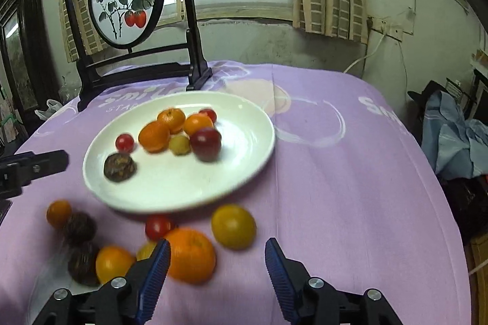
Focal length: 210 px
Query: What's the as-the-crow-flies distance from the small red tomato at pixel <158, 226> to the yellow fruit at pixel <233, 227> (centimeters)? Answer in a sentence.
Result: The yellow fruit at pixel <233, 227> lies at a distance from the small red tomato at pixel <158, 226> of about 6.6 centimeters.
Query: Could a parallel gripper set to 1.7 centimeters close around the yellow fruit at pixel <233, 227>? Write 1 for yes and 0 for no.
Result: 0
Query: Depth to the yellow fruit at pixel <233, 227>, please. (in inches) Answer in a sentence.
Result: Along the camera's viewing axis, the yellow fruit at pixel <233, 227> is 6.5 inches out.
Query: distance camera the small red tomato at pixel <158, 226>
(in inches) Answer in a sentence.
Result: The small red tomato at pixel <158, 226> has a depth from the camera of 7.0 inches.
